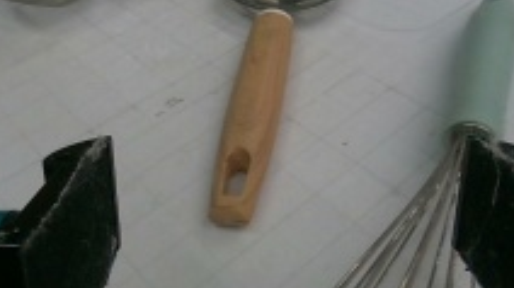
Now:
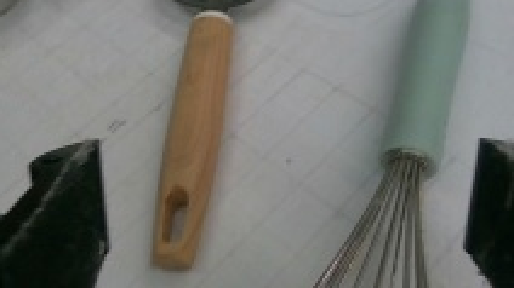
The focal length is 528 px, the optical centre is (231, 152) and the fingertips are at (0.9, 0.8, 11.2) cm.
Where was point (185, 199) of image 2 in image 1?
[246, 161]
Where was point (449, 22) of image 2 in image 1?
[504, 32]
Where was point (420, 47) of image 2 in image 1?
[477, 49]
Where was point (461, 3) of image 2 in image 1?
[513, 20]
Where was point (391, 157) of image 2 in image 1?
[453, 134]
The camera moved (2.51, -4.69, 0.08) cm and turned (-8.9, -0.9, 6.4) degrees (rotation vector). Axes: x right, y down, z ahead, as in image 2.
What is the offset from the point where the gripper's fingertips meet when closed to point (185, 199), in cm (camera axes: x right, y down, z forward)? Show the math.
Match in image 1: (246, 161)
Lens distortion: small
Corrected for the turn = (246, 161) rotated by (8.9, 0.9, -6.4) degrees = (251, 76)
Disparity in y = 76 − 199 = -123 px
Pixels from centre = 76 − 152 = -76 px
Depth = (focal length × move down − pixels from centre × move ahead) ÷ disparity = (528 × (-4.69) − (-76) × 0.08) ÷ (-123) = (-2476.32 − (-6.08)) ÷ (-123) = -2470.24 ÷ (-123) = 20.1 cm
Right of the camera = (x − centre x) × depth ÷ focal length = (185 − 231) × 20.1 ÷ 528 = -1.8 cm
Down from the camera = (y − centre y) × depth ÷ focal length = (199 − 152) × 20.1 ÷ 528 = 1.8 cm
Offset = (right, down, depth) − fingertips = (-1.8, 1.8, 20.1) − (0.9, 0.8, 11.2) = (-2.7, 1.0, 8.9) cm
Between the fingers? no
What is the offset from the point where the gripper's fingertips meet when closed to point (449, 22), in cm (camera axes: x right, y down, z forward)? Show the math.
Match in image 1: (504, 32)
Lens distortion: small
Corrected for the turn = (504, 32) rotated by (8.9, 0.9, -6.4) degrees = (509, -92)
Disparity in y = -92 − 22 = -114 px
Pixels from centre = -92 − 152 = -244 px
Depth = (focal length × move down − pixels from centre × move ahead) ÷ disparity = (528 × (-4.69) − (-244) × 0.08) ÷ (-114) = (-2476.32 − (-19.52)) ÷ (-114) = -2456.8 ÷ (-114) = 21.6 cm
Right of the camera = (x − centre x) × depth ÷ focal length = (449 − 231) × 21.6 ÷ 528 = 8.9 cm
Down from the camera = (y − centre y) × depth ÷ focal length = (22 − 152) × 21.6 ÷ 528 = -5.3 cm
Offset = (right, down, depth) − fingertips = (8.9, -5.3, 21.6) − (0.9, 0.8, 11.2) = (8.0, -6.1, 10.4) cm
Between the fingers? no
